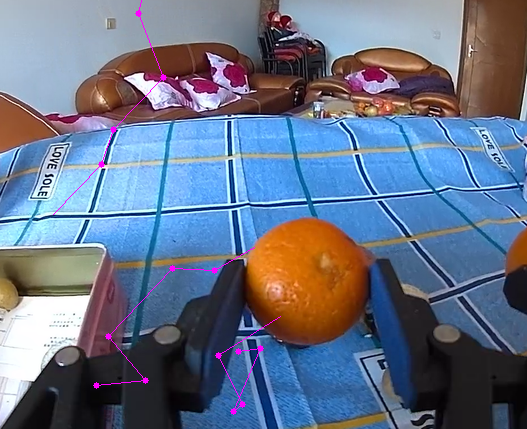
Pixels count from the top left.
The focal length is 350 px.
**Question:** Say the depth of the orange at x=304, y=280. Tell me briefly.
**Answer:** I'd say 108 millimeters.

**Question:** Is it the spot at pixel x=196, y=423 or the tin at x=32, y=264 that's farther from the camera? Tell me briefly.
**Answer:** Probably the tin at x=32, y=264.

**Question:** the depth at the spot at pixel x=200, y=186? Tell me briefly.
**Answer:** The camera is 371 millimeters from the spot at pixel x=200, y=186.

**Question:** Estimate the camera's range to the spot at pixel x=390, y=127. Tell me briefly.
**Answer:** Roughly 443 millimeters from the viewpoint.

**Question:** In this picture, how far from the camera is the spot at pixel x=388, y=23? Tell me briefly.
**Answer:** 3516 millimeters or so.

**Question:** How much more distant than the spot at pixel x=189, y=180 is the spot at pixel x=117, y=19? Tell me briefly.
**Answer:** Close to 1933 millimeters.

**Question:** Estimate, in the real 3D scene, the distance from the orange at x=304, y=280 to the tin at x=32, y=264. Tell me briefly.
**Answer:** About 225 millimeters.

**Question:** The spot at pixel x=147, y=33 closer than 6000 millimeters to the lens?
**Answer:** yes

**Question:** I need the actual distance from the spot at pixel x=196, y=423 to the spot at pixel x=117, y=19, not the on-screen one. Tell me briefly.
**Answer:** My estimate is 2954 millimeters.

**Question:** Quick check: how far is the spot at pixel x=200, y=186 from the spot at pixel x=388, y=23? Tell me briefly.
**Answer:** Around 4166 millimeters, point to point.

